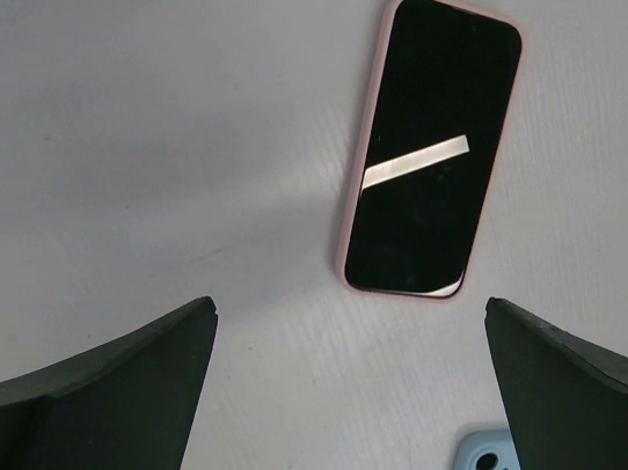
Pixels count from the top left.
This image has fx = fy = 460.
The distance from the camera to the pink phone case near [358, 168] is 234 millimetres.
